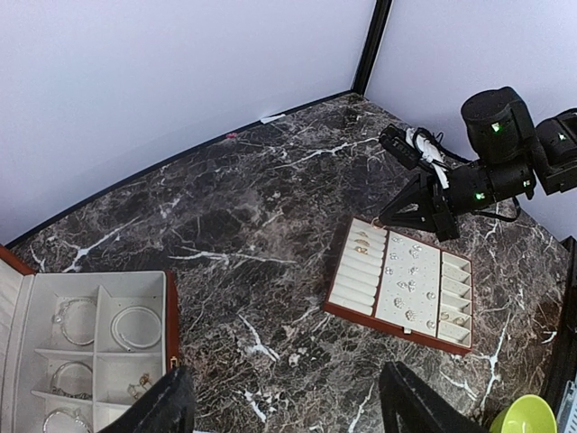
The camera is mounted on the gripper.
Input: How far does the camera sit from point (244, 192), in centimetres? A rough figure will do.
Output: Looks like 49 centimeters.
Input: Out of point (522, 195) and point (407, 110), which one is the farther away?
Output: It's point (407, 110).
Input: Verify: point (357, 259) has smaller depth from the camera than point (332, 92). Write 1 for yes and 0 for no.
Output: 1
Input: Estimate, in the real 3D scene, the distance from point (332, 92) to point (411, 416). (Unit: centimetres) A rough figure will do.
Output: They're about 83 centimeters apart.
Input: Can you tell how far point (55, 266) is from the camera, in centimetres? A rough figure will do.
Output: The depth is 35 centimeters.
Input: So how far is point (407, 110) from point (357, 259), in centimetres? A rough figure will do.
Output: About 58 centimeters.
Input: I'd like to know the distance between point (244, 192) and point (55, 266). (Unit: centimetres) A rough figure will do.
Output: It's about 31 centimeters.
